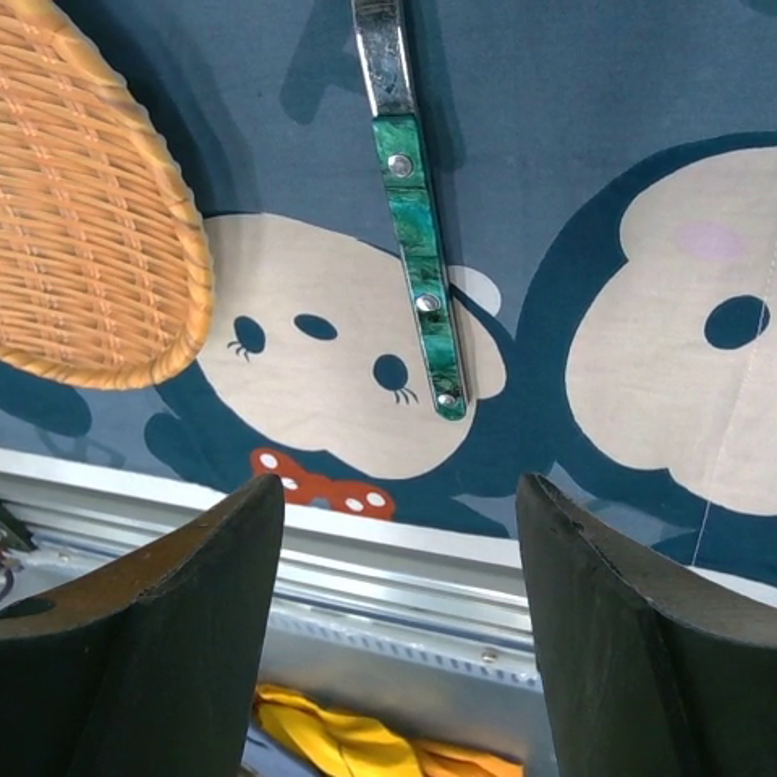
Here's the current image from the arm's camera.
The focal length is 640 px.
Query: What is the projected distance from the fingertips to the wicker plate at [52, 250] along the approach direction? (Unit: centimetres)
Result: 10.9 centimetres.
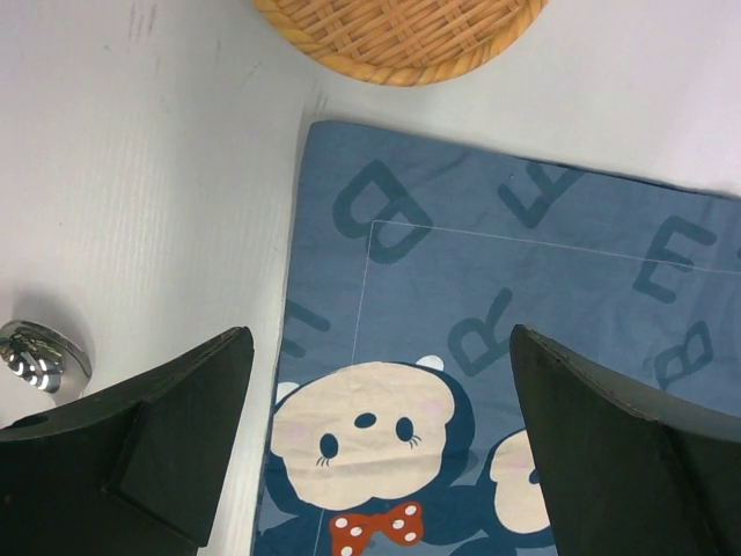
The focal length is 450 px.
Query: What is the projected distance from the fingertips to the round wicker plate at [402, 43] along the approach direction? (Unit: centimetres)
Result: 15.8 centimetres.
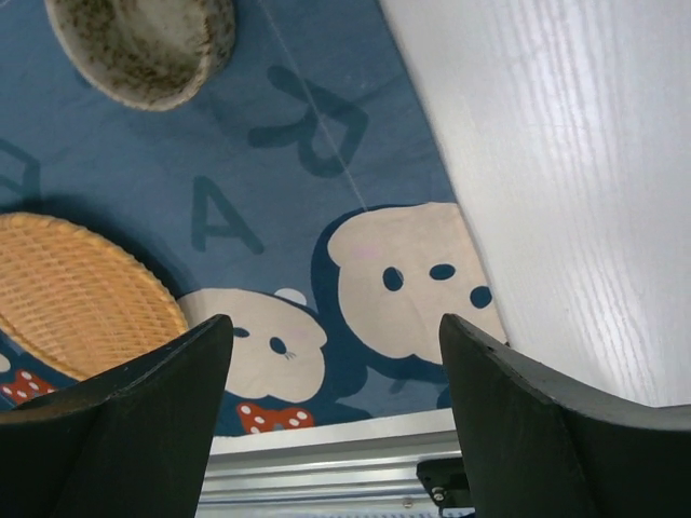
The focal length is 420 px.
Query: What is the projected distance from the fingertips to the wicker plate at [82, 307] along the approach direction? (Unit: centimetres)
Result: 11.1 centimetres.
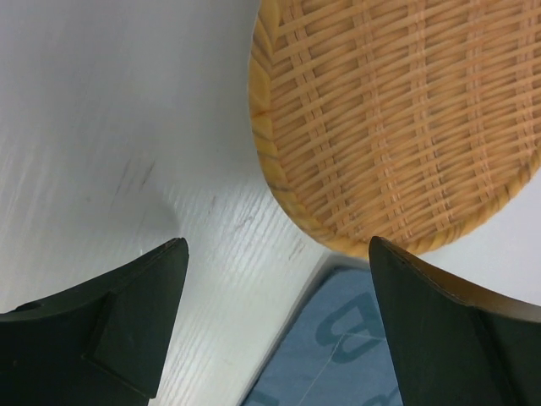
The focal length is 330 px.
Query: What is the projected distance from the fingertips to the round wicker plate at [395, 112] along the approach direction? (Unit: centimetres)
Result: 5.4 centimetres.
